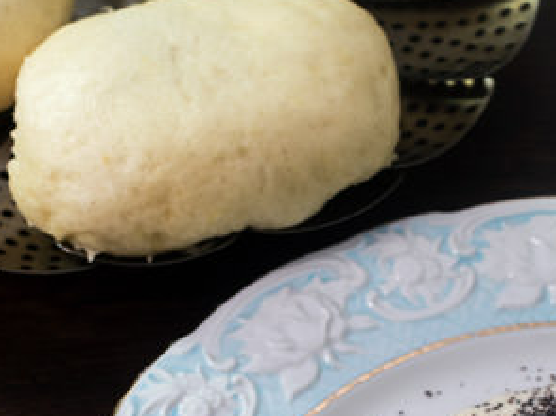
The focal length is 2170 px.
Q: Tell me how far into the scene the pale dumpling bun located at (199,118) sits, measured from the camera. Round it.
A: Around 56 cm.
